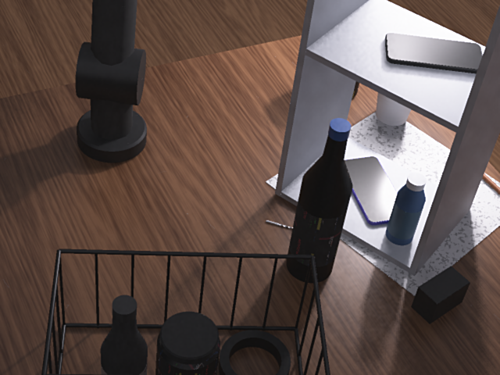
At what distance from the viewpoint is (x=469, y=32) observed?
3.536 meters

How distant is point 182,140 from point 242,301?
14.93 inches

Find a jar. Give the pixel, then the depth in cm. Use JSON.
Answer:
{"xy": [187, 345], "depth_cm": 119.9}

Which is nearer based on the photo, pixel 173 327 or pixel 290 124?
pixel 173 327

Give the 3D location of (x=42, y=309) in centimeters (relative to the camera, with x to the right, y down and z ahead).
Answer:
(-31.1, 18.3, 138.1)

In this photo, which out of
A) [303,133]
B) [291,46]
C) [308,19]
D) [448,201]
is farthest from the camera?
[291,46]

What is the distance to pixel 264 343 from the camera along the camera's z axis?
135.9cm

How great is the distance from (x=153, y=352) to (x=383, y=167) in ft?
1.863

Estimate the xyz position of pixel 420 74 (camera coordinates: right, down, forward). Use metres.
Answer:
(0.252, -0.167, 1.362)

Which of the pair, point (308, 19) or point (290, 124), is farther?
point (290, 124)

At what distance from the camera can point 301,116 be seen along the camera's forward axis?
1.495 metres

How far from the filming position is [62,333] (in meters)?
1.345

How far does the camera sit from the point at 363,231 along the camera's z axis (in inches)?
60.79

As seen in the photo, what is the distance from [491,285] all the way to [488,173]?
275 millimetres

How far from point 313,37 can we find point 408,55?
0.145 meters

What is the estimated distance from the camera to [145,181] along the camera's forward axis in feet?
5.233

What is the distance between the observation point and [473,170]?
4.843ft

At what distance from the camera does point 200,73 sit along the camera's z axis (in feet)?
5.985
